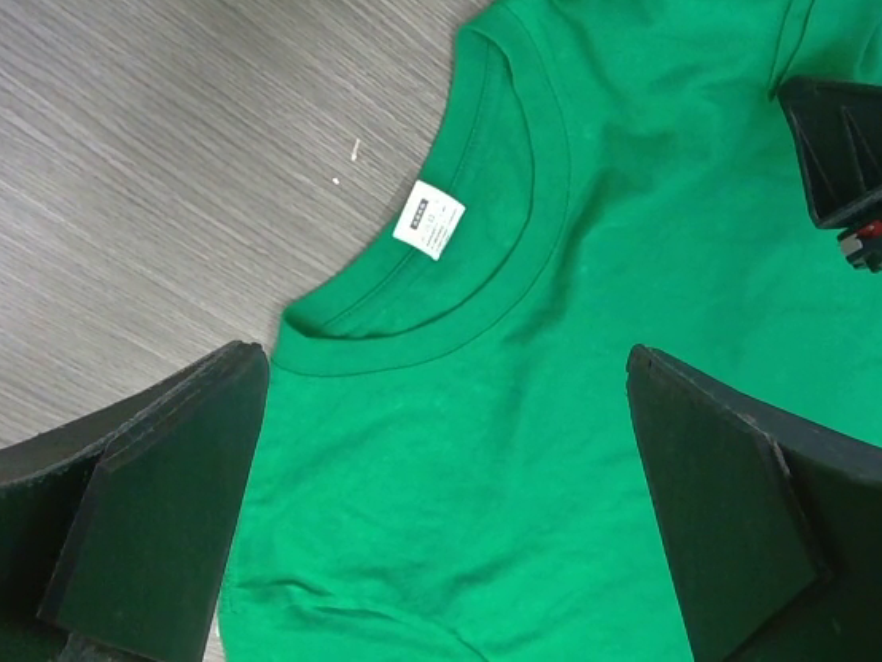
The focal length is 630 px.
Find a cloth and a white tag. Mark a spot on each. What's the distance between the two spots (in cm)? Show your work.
Cloth: at (446, 506), depth: about 33.7 cm
White tag: at (432, 215), depth: about 30.3 cm
Gap across the image: about 15.4 cm
Depth gap = 33.7 - 30.3 = 3.4 cm
Total distance = sqrt(gap across the image^2 + depth gap^2) = sqrt(15.4^2 + 3.4^2) = 15.8 cm
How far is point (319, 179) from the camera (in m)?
0.30
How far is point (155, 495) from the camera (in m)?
0.09
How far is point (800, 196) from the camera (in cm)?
37.0
